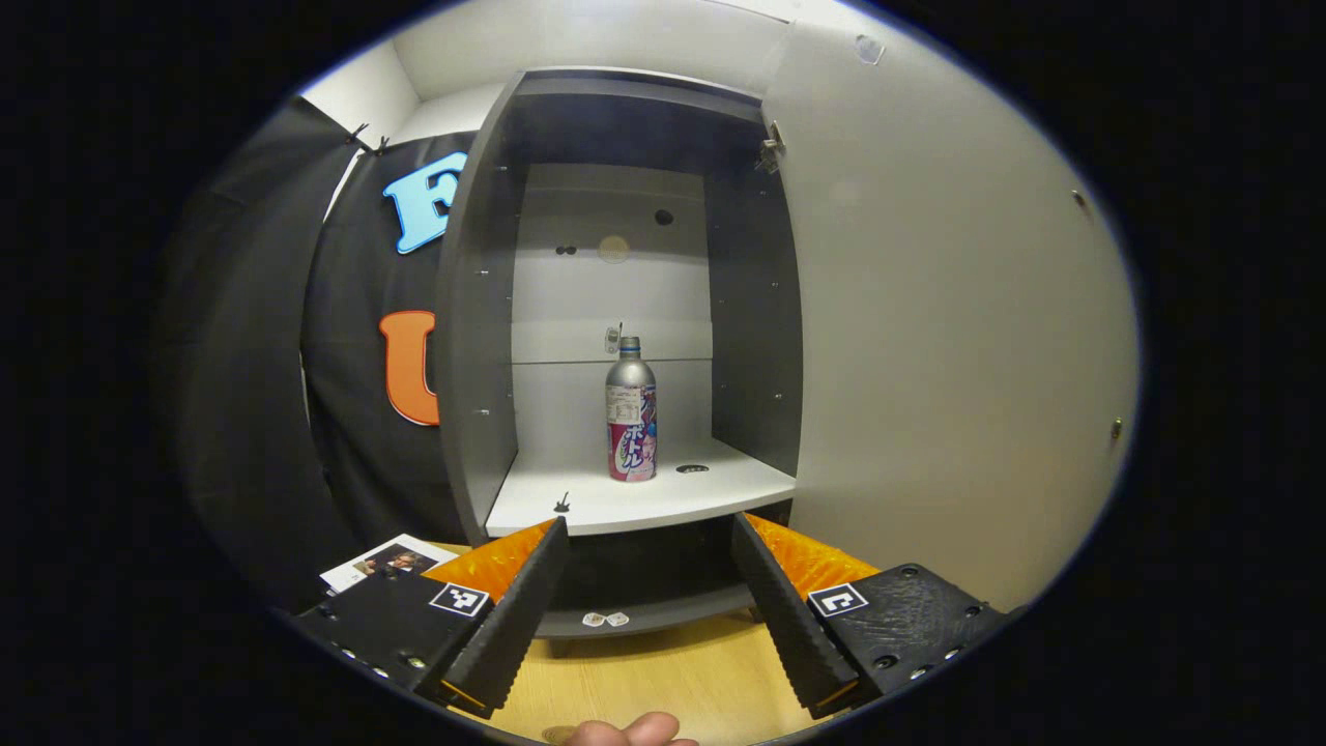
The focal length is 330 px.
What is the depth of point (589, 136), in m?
0.404
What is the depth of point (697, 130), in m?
0.387
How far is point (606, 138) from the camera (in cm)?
41.9
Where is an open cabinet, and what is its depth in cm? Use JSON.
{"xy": [476, 311], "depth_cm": 29.3}
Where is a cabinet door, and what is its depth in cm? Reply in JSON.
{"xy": [931, 342], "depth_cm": 19.6}
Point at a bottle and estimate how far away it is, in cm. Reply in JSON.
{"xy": [630, 409], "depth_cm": 38.3}
